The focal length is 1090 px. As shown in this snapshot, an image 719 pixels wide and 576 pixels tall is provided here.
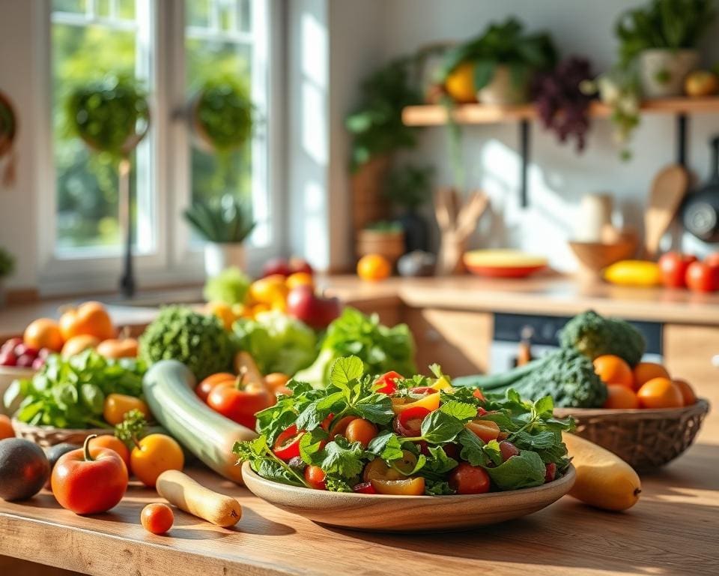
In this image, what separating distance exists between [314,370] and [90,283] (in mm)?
2070

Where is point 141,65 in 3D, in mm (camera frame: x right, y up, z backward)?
(-797, 811, -3975)

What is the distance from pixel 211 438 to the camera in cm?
149

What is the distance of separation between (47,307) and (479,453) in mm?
2472

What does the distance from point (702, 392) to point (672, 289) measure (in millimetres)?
639

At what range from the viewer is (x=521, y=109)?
4156mm

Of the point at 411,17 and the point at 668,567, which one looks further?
the point at 411,17

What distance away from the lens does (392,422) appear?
1.21 meters

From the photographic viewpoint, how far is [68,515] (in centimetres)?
132

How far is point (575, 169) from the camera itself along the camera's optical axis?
4344 millimetres

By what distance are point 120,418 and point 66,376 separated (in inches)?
4.1

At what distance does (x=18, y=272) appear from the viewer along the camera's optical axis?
3.50m

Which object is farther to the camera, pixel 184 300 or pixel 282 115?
pixel 282 115

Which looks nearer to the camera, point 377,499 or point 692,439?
point 377,499

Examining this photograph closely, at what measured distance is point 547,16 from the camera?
435 centimetres

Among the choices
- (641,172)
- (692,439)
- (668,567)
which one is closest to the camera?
(668,567)

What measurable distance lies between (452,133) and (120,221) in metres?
1.39

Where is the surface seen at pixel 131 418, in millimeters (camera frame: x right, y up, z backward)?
(-323, -185, -1543)

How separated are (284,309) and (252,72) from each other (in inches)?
72.3

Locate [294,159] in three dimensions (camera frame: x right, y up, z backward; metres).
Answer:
(-0.27, 0.54, -4.57)

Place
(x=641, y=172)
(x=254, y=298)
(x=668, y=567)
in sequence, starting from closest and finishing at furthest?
(x=668, y=567) → (x=254, y=298) → (x=641, y=172)

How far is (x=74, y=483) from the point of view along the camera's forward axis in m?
1.31

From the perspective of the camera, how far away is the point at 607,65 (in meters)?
4.22
